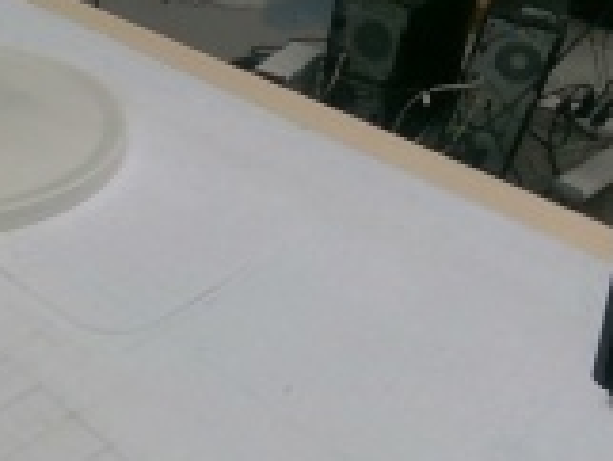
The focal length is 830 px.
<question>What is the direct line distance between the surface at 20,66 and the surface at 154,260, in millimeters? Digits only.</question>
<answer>203</answer>
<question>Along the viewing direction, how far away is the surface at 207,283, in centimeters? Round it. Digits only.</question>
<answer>38</answer>
